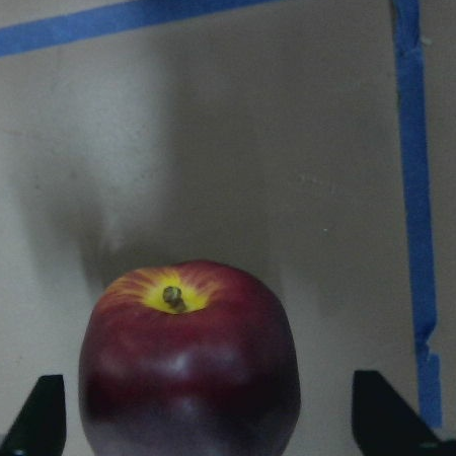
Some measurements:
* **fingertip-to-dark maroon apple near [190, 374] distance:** 3 cm
